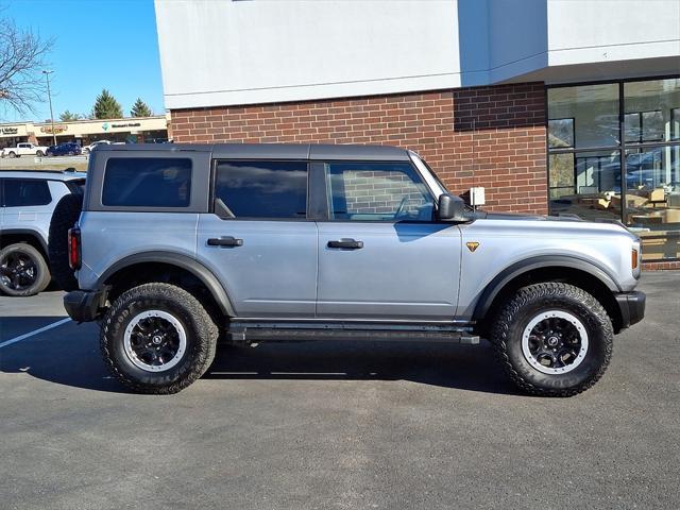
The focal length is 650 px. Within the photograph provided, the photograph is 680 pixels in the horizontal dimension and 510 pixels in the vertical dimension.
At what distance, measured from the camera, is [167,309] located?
519 centimetres

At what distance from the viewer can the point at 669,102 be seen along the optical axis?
10570 millimetres

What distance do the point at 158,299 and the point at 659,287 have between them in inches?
281

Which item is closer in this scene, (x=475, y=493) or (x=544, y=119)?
(x=475, y=493)

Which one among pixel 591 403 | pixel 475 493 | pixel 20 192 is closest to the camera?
pixel 475 493

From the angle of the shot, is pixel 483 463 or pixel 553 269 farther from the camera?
pixel 553 269

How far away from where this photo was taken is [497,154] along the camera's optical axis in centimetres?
1055

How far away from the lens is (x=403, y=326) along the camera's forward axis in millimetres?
5160

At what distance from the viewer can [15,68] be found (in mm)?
22438

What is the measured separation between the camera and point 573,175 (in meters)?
10.8

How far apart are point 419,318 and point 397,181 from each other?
3.68 ft

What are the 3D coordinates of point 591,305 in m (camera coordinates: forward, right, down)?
(4.95, 1.91, 0.38)

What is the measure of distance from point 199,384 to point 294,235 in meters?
1.59

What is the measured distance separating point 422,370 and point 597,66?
19.6ft

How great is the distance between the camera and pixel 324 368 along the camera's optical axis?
598cm

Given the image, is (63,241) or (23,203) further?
(23,203)

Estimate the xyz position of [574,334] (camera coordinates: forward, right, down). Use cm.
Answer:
(502, 181, 61)

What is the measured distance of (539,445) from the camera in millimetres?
4148

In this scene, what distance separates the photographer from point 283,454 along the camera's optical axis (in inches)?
162

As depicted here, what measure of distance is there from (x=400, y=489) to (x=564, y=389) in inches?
77.5

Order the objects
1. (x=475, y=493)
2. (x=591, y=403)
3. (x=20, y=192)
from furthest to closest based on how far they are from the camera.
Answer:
(x=20, y=192) → (x=591, y=403) → (x=475, y=493)

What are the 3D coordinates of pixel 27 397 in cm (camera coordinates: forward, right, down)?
(533, -256, 117)

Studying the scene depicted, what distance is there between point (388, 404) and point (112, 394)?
2268 mm
